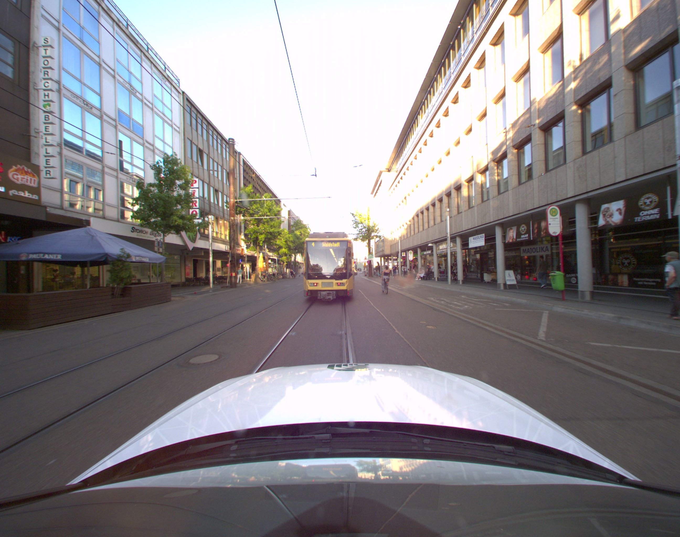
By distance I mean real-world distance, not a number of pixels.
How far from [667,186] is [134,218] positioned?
2210 centimetres

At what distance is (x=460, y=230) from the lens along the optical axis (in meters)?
19.0

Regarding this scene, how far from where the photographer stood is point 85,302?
343 inches

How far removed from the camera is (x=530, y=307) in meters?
9.06

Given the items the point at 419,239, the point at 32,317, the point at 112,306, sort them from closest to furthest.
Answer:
the point at 32,317 < the point at 112,306 < the point at 419,239

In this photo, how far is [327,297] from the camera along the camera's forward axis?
10.5 m

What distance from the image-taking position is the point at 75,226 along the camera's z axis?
36.5 feet

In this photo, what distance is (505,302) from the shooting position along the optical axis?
1036 cm

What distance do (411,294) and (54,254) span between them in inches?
622

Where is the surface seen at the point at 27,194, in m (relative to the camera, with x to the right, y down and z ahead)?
(-11.50, -2.57, 9.22)

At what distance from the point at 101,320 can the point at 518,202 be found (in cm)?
1796

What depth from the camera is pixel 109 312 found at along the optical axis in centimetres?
945

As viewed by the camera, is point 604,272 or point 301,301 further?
point 604,272

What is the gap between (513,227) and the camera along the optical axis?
45.1 ft

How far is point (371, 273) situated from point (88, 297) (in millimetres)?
39555

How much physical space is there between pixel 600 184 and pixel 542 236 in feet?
11.1

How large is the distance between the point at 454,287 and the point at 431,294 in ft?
9.82

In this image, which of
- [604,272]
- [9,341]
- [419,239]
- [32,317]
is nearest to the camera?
[9,341]

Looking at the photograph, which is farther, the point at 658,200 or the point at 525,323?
the point at 658,200

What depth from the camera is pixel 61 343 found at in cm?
575

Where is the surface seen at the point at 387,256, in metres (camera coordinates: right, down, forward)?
(8.46, -2.12, 50.30)

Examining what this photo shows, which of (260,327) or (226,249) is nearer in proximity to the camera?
(260,327)

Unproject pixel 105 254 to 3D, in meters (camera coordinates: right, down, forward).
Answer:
(-8.66, -0.46, 9.20)
